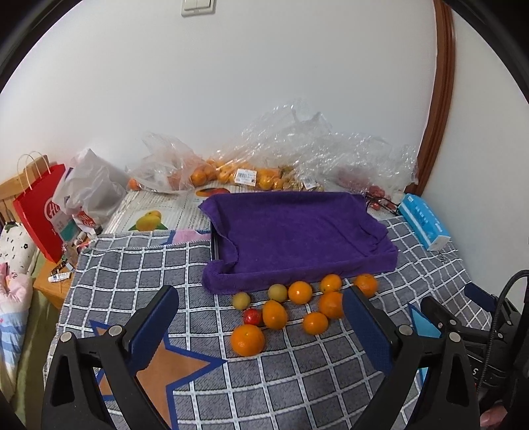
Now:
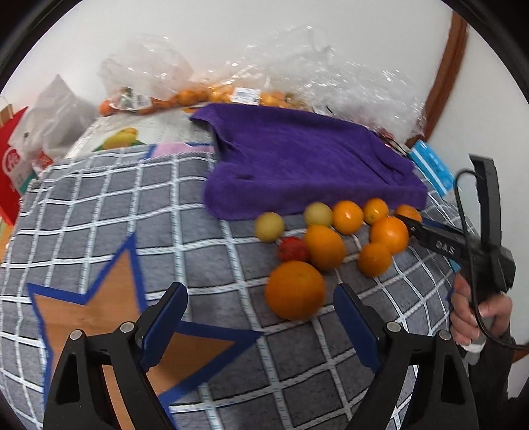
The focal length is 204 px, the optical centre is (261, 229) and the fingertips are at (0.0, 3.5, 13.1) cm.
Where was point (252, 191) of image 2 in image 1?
[229, 280]
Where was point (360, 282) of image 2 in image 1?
[302, 338]
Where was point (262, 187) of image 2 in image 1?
[235, 278]
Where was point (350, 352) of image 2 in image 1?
[279, 381]
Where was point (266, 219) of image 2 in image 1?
[238, 297]
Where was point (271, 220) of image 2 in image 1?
[241, 298]
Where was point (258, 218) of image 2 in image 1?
[234, 295]
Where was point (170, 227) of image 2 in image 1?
[183, 297]
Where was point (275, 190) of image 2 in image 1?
[243, 279]
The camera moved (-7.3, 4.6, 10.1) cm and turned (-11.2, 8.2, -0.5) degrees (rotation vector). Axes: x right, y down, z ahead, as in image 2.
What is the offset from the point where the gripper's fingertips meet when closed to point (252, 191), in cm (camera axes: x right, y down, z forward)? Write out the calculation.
In image 1: (229, 280)
Lens distortion: small
With the camera's turn undone = (229, 280) rotated by (11.2, -8.2, 0.5) degrees = (199, 240)
Shift in x = 199 - 252 = -53 px
Pixels from centre = 199 - 261 = -62 px
Depth = (focal length × move right - pixels from centre × move ahead) / shift = (204 × (-7.3) - (-62) × 10.1) / (-53) = (-1489.2 - (-626.2)) / (-53) = -863 / (-53) = 16.3 cm
Right of the camera ≈ -0.7 cm
Down from the camera ≈ -3.2 cm
Offset = (right, down, depth) - fingertips = (-0.7, -3.2, 16.3) - (0.0, 3.5, 13.1) = (-0.7, -6.7, 3.2) cm
Between the fingers? no
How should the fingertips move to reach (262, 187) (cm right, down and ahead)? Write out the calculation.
In image 1: (235, 278)
Lens distortion: small
With the camera's turn undone = (235, 278) rotated by (11.2, -8.2, 0.5) degrees = (205, 238)
Shift in x = 205 - 262 = -57 px
Pixels from centre = 205 - 261 = -56 px
Depth = (focal length × move right - pixels from centre × move ahead) / shift = (204 × (-7.3) - (-56) × 10.1) / (-57) = (-1489.2 - (-565.6)) / (-57) = -923.6 / (-57) = 16.2 cm
Right of the camera ≈ 0.1 cm
Down from the camera ≈ -3.5 cm
Offset = (right, down, depth) - fingertips = (0.1, -3.5, 16.2) - (0.0, 3.5, 13.1) = (0.1, -7.0, 3.1) cm
Between the fingers? no
